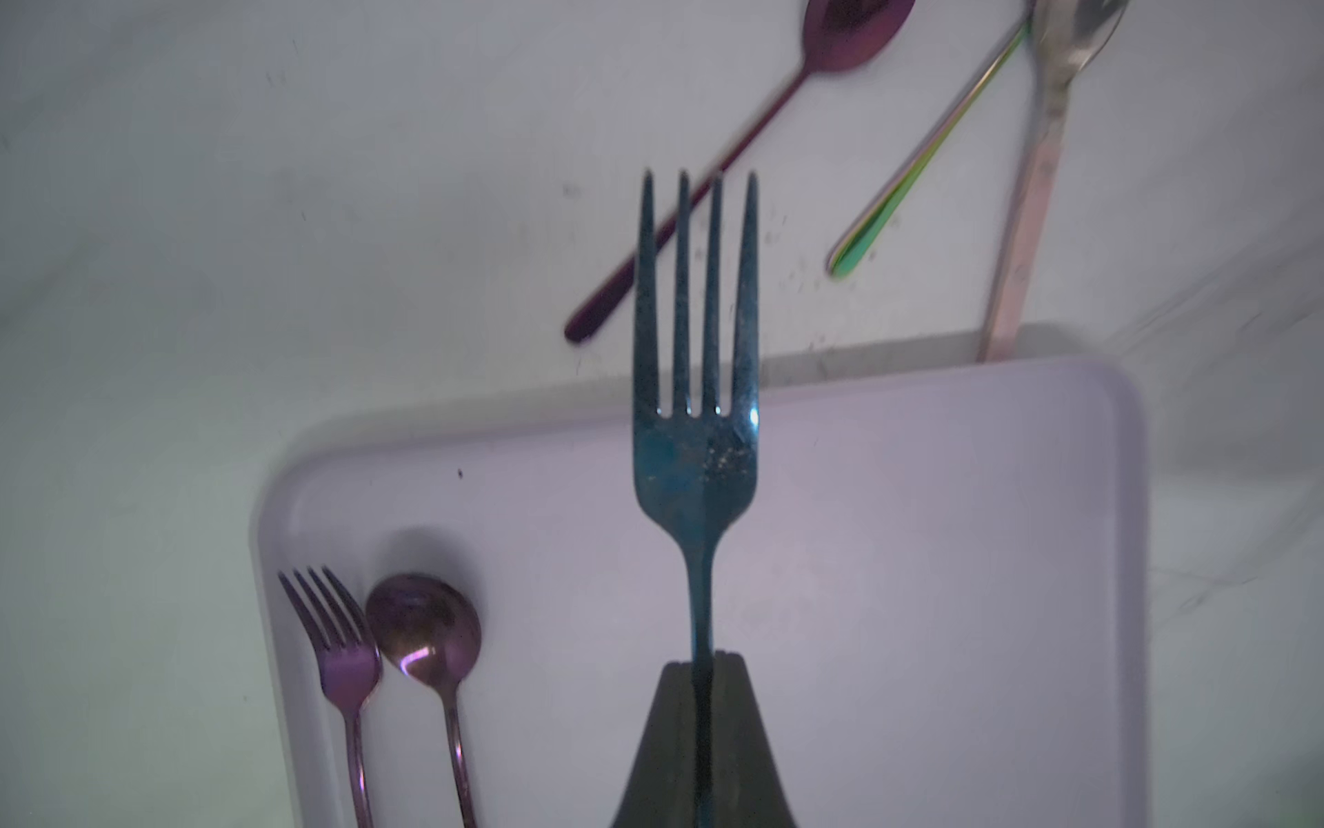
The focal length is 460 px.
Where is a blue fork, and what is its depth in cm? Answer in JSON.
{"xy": [700, 493], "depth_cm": 8.6}
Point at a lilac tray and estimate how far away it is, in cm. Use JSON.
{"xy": [931, 576], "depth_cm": 22.1}
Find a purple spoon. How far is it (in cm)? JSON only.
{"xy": [857, 41], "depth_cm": 19.9}
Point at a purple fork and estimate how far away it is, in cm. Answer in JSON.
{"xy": [342, 639], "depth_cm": 18.4}
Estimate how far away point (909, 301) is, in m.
0.217
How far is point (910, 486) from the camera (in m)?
0.218
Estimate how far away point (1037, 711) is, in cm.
23.5
